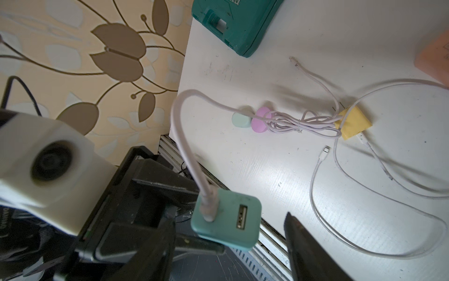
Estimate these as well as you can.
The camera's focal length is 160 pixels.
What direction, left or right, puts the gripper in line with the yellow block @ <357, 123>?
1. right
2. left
1. right
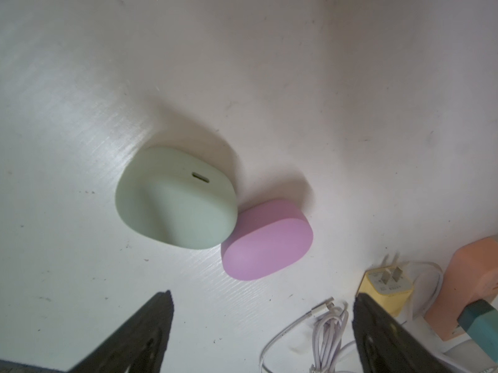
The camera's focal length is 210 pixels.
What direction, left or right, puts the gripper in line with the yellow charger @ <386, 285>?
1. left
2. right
2. right
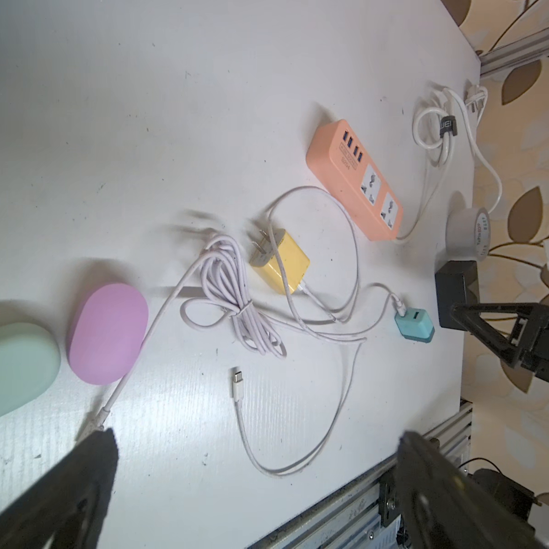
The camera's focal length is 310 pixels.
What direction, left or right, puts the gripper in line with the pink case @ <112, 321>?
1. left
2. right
1. left
